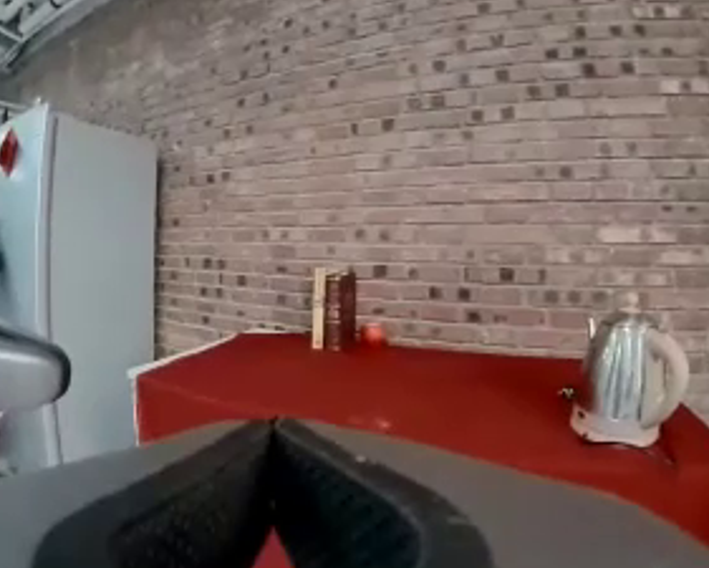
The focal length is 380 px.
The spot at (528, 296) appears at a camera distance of 1.08 m.
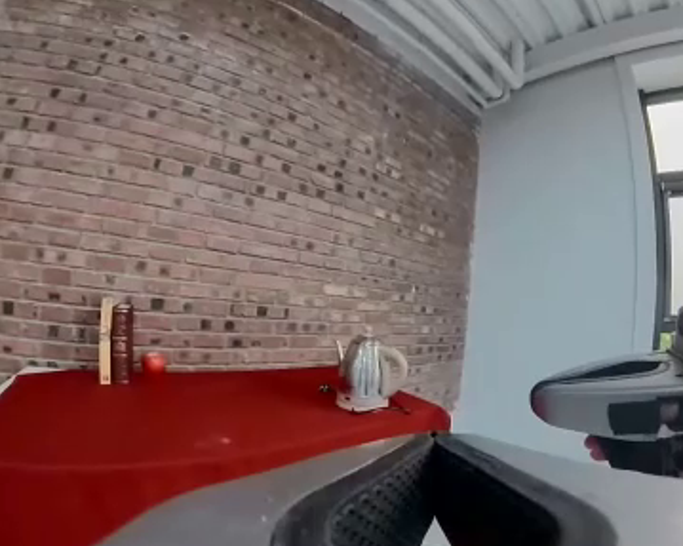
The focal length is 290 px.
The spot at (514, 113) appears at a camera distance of 1.64 m.
